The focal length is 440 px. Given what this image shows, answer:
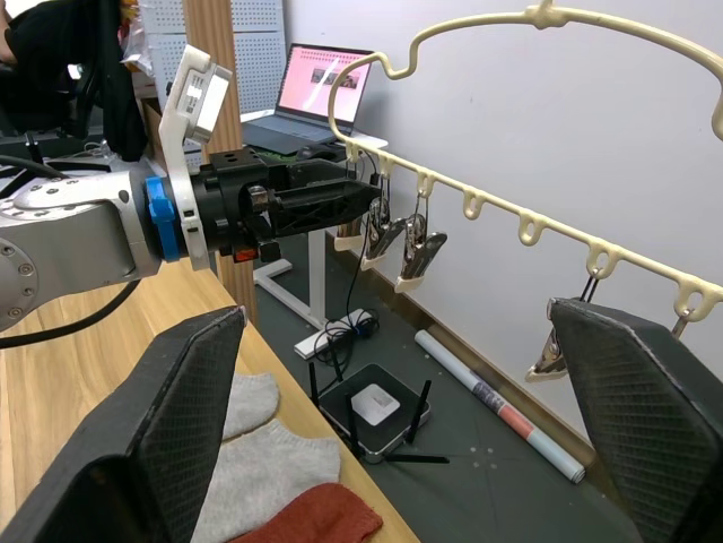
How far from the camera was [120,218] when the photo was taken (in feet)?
0.728

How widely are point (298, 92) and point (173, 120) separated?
1.015 meters

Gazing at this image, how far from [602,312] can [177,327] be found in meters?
0.085

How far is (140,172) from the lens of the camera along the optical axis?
24.2 cm

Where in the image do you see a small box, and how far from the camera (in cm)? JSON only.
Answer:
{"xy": [373, 405], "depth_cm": 123.0}

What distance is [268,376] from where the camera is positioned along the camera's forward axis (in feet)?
1.449

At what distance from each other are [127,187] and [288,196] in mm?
82

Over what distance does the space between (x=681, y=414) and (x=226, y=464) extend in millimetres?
357

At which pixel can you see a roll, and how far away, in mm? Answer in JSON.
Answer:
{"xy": [497, 410], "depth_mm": 1233}

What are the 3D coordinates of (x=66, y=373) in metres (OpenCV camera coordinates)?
(-0.301, 0.107, 0.445)

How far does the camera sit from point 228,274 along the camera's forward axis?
0.581 metres

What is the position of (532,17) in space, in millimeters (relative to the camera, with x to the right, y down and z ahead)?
(72, -106, 184)

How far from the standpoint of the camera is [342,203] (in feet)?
0.861

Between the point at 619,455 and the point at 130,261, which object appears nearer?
the point at 619,455

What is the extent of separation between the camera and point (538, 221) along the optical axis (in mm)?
222

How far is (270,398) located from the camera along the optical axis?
0.418 meters

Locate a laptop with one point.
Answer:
(323, 85)

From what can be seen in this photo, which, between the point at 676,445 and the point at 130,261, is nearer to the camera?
the point at 676,445

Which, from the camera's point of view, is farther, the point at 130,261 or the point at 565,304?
the point at 130,261

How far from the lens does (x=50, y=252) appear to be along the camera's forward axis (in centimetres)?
20.6
